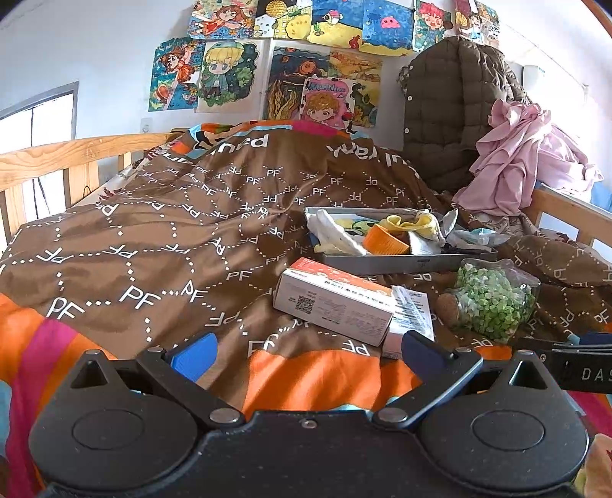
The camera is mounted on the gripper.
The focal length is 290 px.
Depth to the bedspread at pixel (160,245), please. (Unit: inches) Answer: Roughly 12.1 inches.
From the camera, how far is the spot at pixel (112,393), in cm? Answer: Roughly 5.8 centimeters.
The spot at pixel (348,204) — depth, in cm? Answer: Roughly 70.5 centimeters.
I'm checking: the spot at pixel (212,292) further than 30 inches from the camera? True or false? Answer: False.
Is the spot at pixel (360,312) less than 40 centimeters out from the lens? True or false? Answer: True.
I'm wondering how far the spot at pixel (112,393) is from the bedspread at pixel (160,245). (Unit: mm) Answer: Roughly 285 millimeters.
